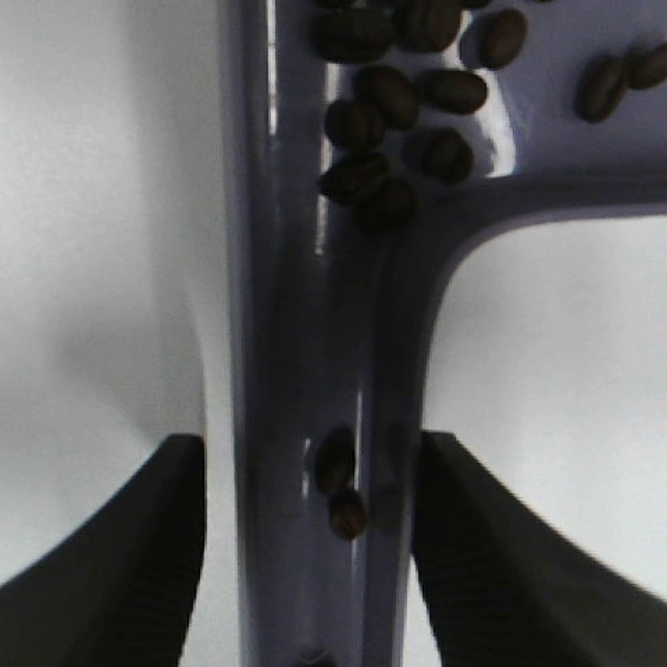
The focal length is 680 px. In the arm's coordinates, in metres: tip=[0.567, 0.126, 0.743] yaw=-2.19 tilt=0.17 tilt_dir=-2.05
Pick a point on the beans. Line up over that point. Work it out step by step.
Beans: at (400, 99)
Going straight down, the gripper lands at: (294, 445)
Gap right in the image ≈ 0.016 m
Gap up in the image ≈ 0.064 m
Image right, in the arm's axes = (cos(yaw), sin(yaw)) = (cos(-2.19), sin(-2.19)) = (-0.580, -0.814)
Image up, in the arm's axes = (-sin(yaw), cos(yaw)) = (0.814, -0.580)
Move = gap right × image right + gap up × image up = 0.016 × (-0.580, -0.814) + 0.064 × (0.814, -0.580) = (0.043, -0.050) m
Goal = tip + move = (0.567, 0.126) + (0.043, -0.050) = (0.610, 0.076) m
Length of the move = √(0.043² + (-0.050)²) = 0.066 m
Lined up before the move (within 0.02 m)? 0.066 ≥ 0.02, so no
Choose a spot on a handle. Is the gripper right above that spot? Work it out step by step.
Handle: at (310, 348)
Going straight down, the gripper lands at: (294, 445)
Gap right in the image ≈ 0.002 m
Gap up in the image ≈ 0.019 m
Image right, in the arm's axes = (cos(yaw), sin(yaw)) = (cos(-2.19), sin(-2.19)) = (-0.580, -0.814)
Image up, in the arm's axes = (-sin(yaw), cos(yaw)) = (0.814, -0.580)
Move = gap right × image right + gap up × image up = 0.002 × (-0.580, -0.814) + 0.019 × (0.814, -0.580) = (0.014, -0.013) m
Goal = tip + move = (0.567, 0.126) + (0.014, -0.013) = (0.581, 0.113) m
Length of the move = √(0.014² + (-0.013)²) = 0.019 m
Lined up (within 0.02 m)? 0.019 < 0.02, so yes
